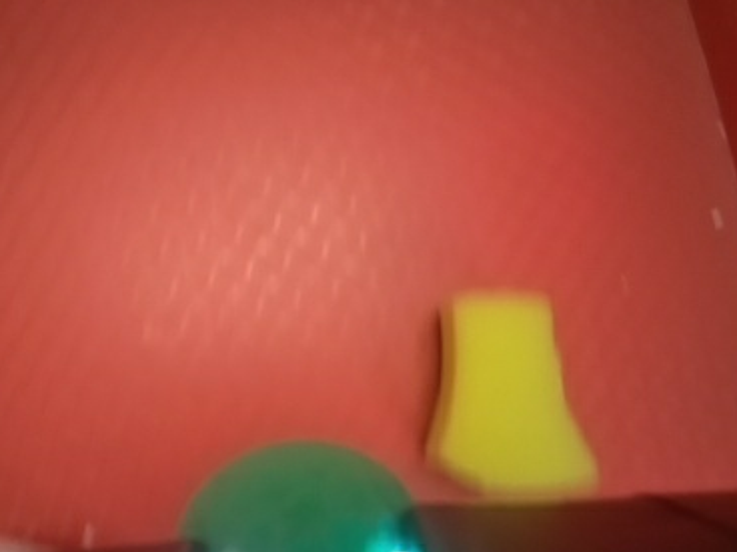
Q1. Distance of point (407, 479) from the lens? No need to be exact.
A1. 20 centimeters

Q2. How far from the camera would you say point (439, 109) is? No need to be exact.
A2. 22 centimeters

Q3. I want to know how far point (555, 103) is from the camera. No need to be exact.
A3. 22 centimeters

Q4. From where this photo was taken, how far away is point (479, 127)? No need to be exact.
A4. 22 centimeters

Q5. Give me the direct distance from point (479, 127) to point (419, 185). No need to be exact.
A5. 3 centimeters

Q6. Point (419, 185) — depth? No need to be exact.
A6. 21 centimeters

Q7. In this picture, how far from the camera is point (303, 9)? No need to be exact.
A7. 21 centimeters

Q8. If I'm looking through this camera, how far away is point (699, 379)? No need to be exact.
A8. 22 centimeters

